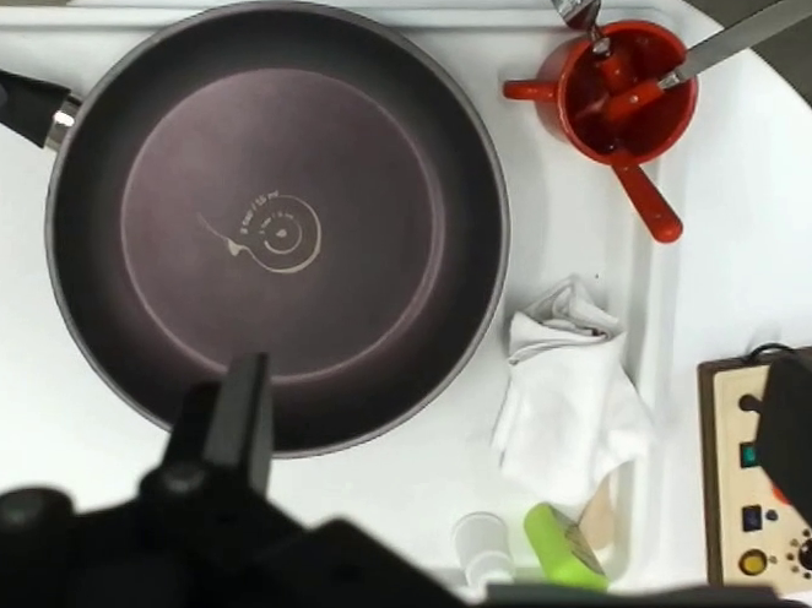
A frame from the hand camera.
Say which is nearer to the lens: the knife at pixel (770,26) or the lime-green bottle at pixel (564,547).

The knife.

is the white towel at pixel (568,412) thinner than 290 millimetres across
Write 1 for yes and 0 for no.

1

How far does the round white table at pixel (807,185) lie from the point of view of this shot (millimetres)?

Roughly 675 millimetres.

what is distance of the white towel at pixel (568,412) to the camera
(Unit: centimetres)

Roughly 64.4 centimetres.

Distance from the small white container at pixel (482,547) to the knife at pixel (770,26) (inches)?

Roughly 16.1 inches.

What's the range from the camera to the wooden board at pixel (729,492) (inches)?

Roughly 27.1 inches.

